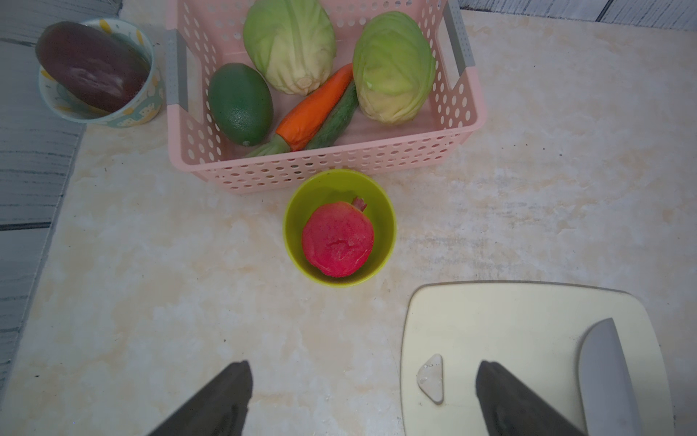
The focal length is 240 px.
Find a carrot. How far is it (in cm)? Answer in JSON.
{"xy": [296, 129], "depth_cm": 27.2}
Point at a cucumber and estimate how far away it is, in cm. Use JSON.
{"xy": [339, 117], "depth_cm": 28.8}
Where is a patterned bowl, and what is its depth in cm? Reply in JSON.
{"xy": [141, 109], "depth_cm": 26.8}
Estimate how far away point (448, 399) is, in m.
0.253
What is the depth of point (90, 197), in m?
0.282
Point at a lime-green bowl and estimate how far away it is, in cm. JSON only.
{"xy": [335, 185], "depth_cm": 25.9}
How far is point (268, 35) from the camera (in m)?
0.240
